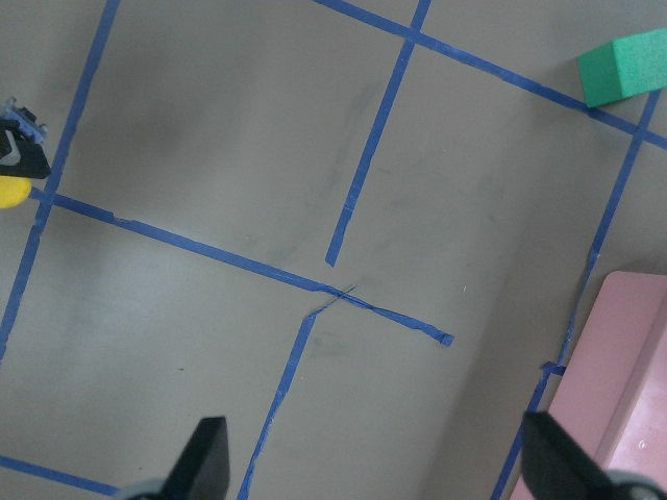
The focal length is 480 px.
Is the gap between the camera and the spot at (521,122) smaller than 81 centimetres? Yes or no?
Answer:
Yes
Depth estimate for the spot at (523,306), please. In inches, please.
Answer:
17.9 inches
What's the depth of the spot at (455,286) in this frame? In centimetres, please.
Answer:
44.7 centimetres
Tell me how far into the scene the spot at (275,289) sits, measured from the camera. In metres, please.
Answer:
0.430 metres
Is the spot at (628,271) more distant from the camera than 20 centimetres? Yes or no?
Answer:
Yes
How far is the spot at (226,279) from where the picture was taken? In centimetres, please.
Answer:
42.5 centimetres
